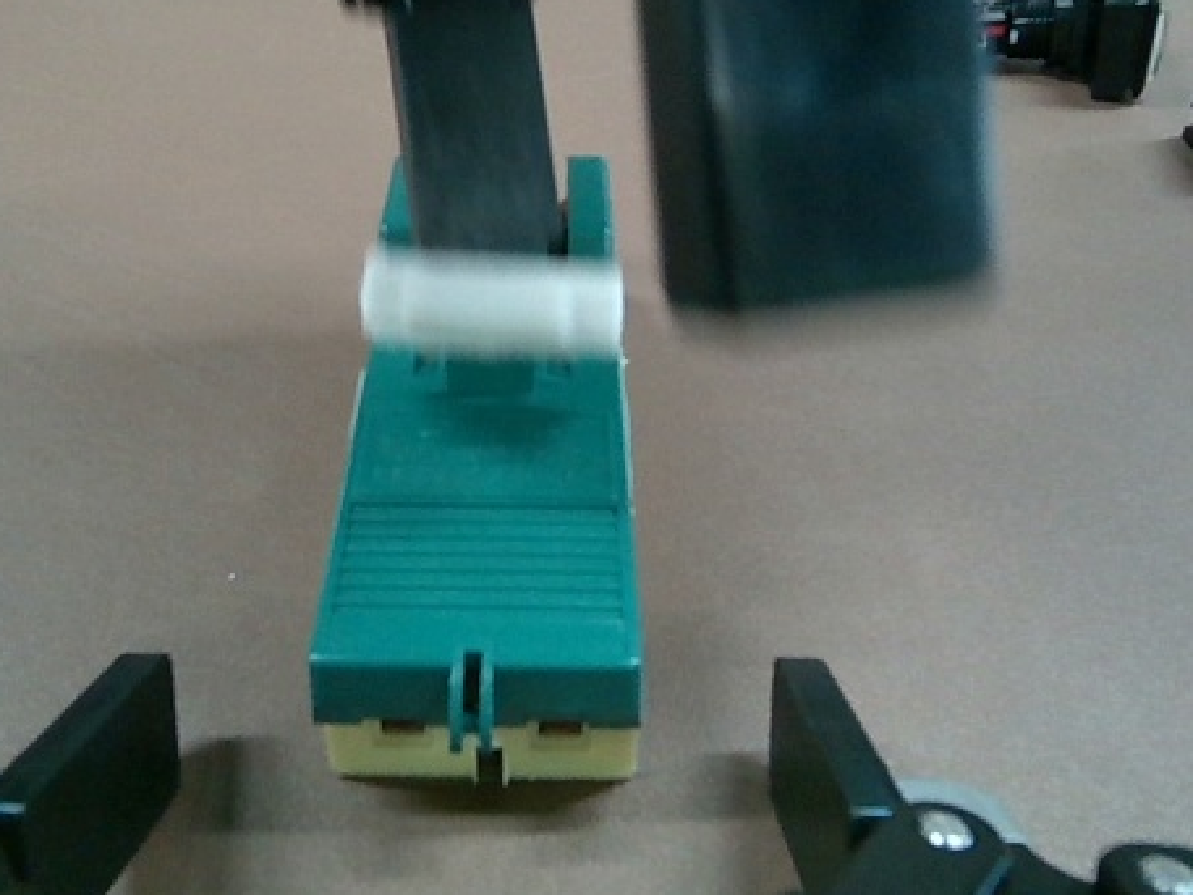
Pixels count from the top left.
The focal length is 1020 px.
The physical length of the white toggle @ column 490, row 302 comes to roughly 4.1 cm.
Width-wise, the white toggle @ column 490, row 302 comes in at 1.6 cm.
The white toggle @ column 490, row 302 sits 15.2 cm from the camera.
